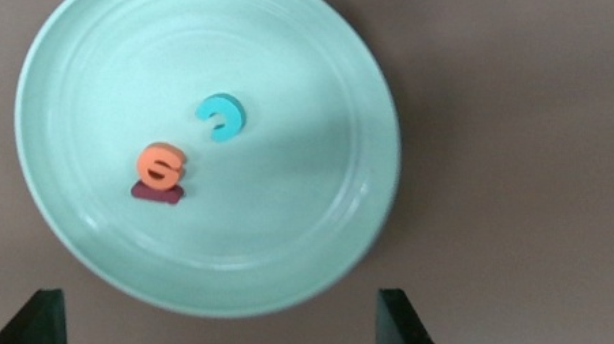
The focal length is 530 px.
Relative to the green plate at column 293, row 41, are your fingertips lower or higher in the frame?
Lower
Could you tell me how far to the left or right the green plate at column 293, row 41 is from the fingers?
Right by 1.1 inches
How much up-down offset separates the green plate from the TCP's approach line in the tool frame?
Up by 3.3 inches
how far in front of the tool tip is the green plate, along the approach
4.1 inches
